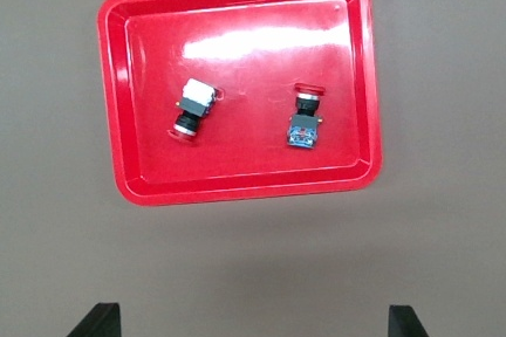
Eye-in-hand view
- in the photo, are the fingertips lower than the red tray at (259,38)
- Yes.
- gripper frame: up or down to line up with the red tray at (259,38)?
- Up.
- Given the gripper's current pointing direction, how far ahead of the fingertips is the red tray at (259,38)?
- 42.1 cm.
